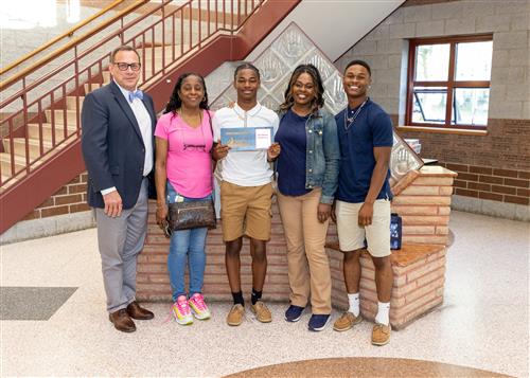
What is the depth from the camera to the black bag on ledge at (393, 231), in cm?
295.7
